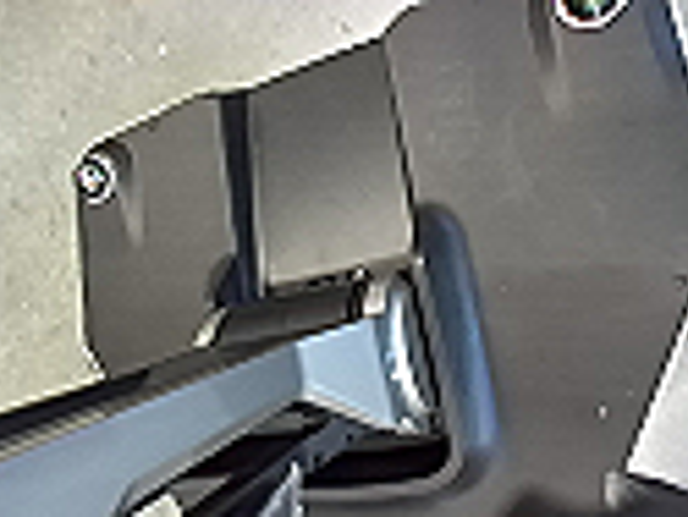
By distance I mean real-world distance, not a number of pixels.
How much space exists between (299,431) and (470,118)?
0.28m

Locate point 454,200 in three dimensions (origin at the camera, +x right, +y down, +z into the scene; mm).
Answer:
(92, -48, 409)

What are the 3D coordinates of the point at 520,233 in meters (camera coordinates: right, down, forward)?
(0.140, -0.020, 0.384)

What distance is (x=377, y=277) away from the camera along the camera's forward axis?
367 mm

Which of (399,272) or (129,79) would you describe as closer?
(399,272)

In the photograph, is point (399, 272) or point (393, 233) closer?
point (399, 272)

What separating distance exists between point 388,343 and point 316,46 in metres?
0.59

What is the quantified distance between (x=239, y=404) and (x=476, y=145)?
287 mm

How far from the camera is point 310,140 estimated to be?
1.745 feet

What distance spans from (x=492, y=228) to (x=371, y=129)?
174 millimetres

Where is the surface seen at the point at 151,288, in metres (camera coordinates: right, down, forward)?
(-0.207, 0.033, 0.560)

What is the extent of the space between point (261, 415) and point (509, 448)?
21.9 centimetres

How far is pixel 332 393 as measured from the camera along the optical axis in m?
0.29

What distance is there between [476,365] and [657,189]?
0.616 feet

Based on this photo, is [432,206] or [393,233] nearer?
[432,206]

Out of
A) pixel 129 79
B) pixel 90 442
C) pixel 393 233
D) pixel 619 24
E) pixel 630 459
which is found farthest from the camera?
pixel 129 79

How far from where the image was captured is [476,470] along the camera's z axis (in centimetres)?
37.3

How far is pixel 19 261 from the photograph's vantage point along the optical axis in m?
1.07

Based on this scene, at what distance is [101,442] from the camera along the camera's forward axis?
0.596 ft

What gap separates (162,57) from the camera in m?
0.90

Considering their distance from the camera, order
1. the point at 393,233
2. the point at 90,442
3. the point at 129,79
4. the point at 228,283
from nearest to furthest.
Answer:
the point at 90,442 < the point at 393,233 < the point at 228,283 < the point at 129,79

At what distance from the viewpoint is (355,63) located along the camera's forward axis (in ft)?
1.72

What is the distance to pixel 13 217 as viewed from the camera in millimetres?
1072
